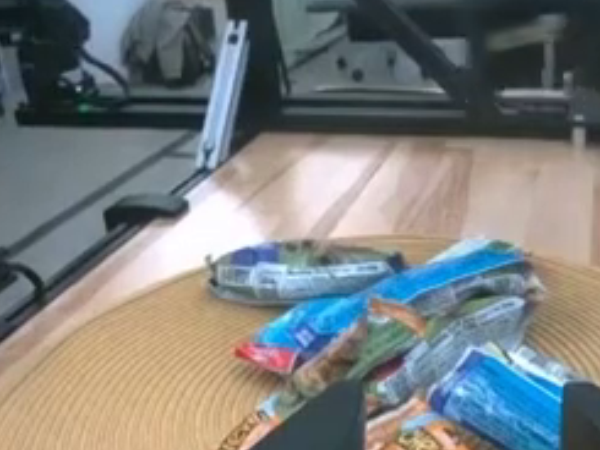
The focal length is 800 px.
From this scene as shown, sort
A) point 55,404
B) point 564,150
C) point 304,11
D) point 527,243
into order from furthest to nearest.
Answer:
point 304,11 → point 564,150 → point 527,243 → point 55,404

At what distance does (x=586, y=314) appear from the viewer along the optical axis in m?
0.424

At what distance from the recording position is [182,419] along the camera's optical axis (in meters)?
0.373

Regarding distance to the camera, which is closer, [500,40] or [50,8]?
[500,40]

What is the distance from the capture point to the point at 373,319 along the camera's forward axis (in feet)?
1.180

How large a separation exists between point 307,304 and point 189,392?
7.8 cm

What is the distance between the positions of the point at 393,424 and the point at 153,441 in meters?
0.110

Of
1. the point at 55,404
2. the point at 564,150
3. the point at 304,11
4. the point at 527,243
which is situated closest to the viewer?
the point at 55,404

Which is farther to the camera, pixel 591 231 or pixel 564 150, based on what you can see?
pixel 564 150

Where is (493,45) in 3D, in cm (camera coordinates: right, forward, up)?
(8.9, 36.2, 8.2)

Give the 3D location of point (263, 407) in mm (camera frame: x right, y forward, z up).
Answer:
(-15, 352, -81)

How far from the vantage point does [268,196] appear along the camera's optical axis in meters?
0.644

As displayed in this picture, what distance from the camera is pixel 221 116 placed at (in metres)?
0.735

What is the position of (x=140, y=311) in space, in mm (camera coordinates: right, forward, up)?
(-91, 477, -52)

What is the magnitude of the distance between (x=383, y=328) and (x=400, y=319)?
0.035ft

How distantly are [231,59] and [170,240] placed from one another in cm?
23.8

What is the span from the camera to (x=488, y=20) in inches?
13.96

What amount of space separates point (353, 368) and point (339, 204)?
27.6 cm

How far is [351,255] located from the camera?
469 millimetres

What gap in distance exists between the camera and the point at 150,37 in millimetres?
4890

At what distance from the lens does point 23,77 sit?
0.876 meters

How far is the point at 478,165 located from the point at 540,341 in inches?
11.40

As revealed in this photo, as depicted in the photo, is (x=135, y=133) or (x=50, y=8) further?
(x=135, y=133)
